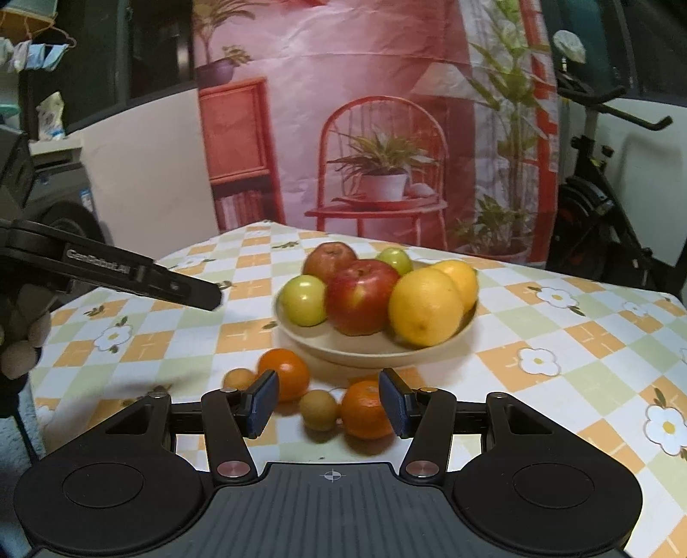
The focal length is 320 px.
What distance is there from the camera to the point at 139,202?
1.137m

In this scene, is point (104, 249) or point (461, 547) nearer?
point (461, 547)

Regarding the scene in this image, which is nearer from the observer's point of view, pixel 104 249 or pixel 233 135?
pixel 104 249

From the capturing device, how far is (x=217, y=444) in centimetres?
6.6

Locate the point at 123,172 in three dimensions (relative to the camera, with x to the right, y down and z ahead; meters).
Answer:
(-0.862, -0.535, 1.068)

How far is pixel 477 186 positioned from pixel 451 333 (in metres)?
0.941

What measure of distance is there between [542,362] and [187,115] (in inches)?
52.31

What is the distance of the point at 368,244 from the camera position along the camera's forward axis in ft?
1.745

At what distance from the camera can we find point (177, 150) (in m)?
1.072

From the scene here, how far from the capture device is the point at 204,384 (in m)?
0.243

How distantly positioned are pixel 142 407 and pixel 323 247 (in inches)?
10.91

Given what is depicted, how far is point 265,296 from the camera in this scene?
1.247 feet

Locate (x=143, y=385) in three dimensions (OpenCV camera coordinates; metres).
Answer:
(-0.165, 0.076, 0.243)

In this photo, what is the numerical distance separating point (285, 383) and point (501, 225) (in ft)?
3.589

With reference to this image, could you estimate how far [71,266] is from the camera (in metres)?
0.112

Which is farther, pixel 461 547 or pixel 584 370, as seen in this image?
pixel 584 370

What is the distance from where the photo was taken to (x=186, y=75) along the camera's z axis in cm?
103.3
